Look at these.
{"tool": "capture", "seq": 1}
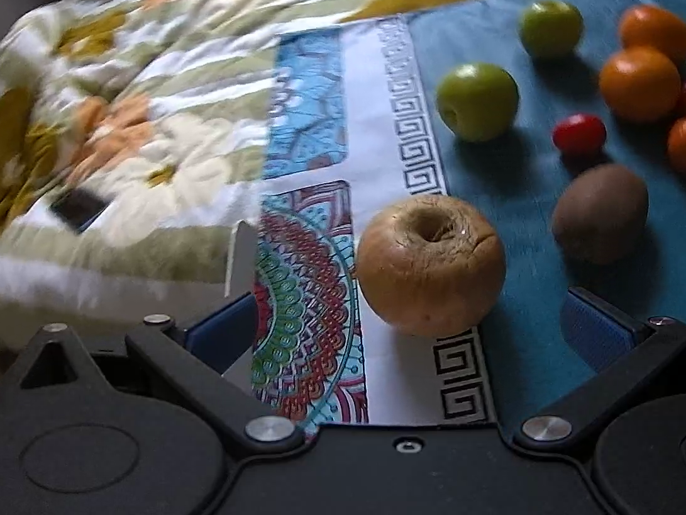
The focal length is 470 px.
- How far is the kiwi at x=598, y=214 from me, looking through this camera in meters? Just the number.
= 0.229
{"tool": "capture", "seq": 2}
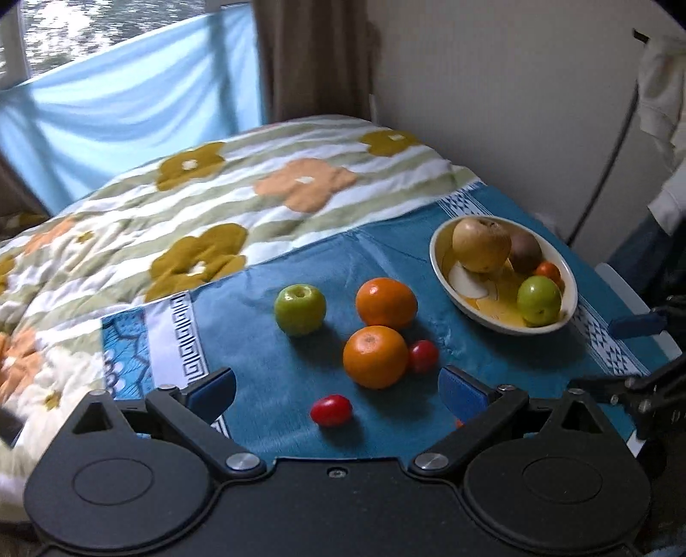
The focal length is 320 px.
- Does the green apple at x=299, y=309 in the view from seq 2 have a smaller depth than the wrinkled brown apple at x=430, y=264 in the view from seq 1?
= no
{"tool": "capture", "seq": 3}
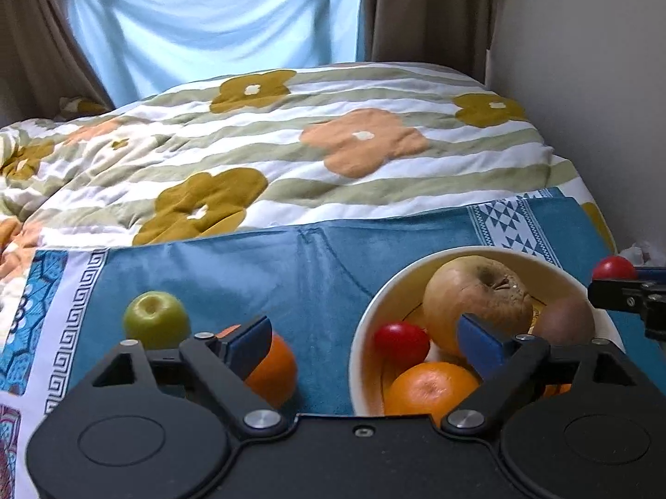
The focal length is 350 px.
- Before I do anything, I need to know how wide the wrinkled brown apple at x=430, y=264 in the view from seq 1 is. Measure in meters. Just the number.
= 0.068
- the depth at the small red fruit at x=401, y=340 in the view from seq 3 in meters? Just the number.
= 0.213
